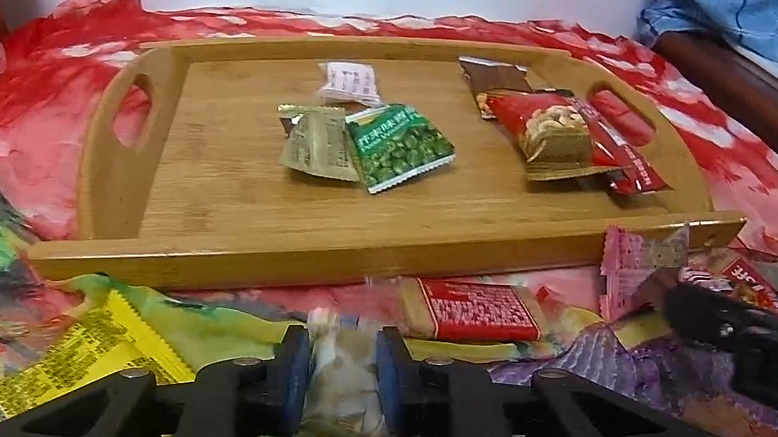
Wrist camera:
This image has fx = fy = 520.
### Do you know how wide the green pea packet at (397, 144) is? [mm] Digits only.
45

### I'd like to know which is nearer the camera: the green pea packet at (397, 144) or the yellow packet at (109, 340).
yellow packet

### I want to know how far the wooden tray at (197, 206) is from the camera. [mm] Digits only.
248

